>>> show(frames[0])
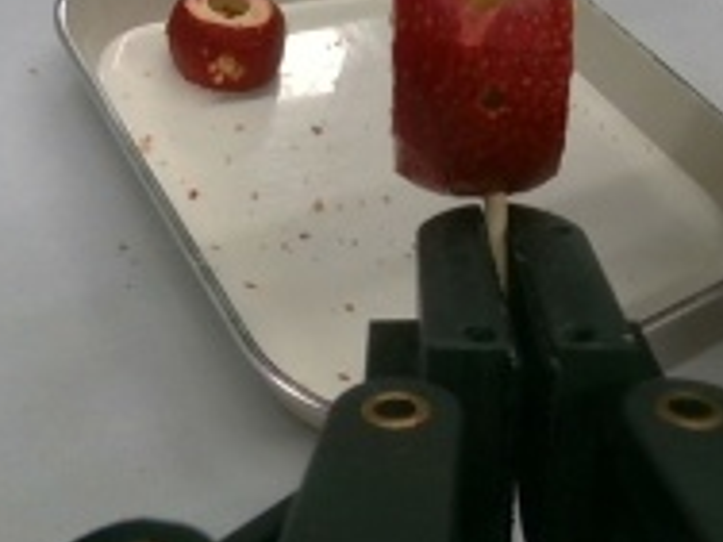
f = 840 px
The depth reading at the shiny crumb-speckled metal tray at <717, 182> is 221 millimetres.
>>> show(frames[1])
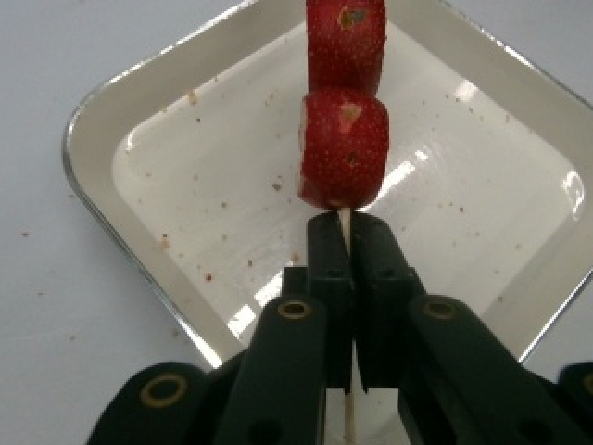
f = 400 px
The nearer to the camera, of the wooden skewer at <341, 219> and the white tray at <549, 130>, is the wooden skewer.
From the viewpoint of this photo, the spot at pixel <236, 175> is 141 millimetres away.
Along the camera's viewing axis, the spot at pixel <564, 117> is 145 millimetres out.
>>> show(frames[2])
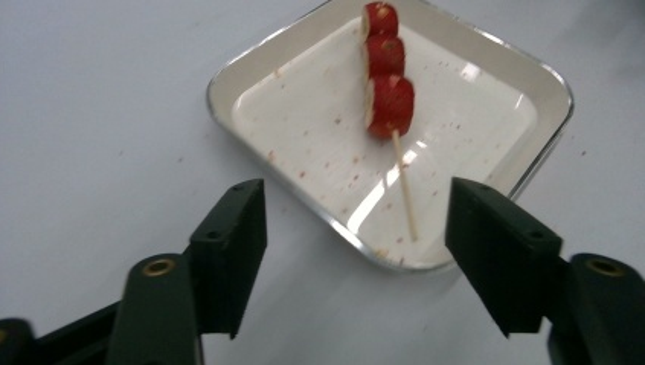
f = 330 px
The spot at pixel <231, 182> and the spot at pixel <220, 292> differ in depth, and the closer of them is the spot at pixel <220, 292>.
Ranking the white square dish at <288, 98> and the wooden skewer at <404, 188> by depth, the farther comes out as the white square dish.
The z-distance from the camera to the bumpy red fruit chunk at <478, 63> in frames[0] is 77 millimetres.
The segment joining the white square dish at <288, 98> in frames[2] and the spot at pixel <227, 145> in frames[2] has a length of 44 millimetres.
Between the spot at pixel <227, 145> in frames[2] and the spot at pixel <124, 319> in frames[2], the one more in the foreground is the spot at pixel <124, 319> in frames[2].
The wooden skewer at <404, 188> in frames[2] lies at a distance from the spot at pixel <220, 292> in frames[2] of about 110 millimetres.
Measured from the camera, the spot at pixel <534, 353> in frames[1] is 124 millimetres away.
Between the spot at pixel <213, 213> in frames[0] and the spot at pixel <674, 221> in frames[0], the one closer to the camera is the spot at pixel <213, 213> in frames[0].
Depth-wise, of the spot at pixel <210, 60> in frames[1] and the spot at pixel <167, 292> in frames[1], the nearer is the spot at pixel <167, 292> in frames[1].
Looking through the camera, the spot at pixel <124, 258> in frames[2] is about 144 millimetres away.
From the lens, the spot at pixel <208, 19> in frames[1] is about 175 millimetres away.
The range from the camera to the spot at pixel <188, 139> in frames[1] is 146 millimetres.
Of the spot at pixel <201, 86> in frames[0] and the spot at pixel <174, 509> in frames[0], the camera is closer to the spot at pixel <174, 509> in frames[0].
